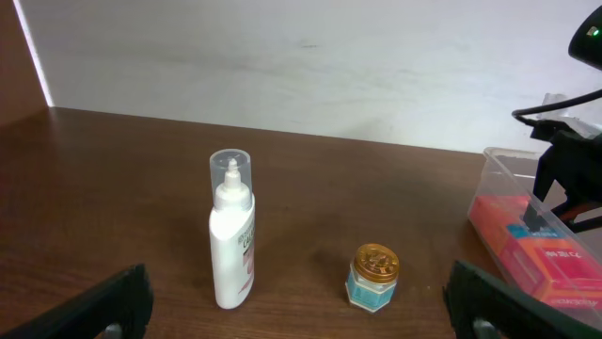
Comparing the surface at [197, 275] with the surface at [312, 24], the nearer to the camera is the surface at [197, 275].
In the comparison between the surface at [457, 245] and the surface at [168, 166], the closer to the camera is the surface at [457, 245].
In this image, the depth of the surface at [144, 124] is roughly 59.9 centimeters.
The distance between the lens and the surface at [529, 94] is 56.7 centimeters.
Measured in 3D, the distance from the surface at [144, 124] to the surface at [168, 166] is 18.4 centimeters.
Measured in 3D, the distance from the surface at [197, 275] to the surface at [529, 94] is 64.1 centimeters.
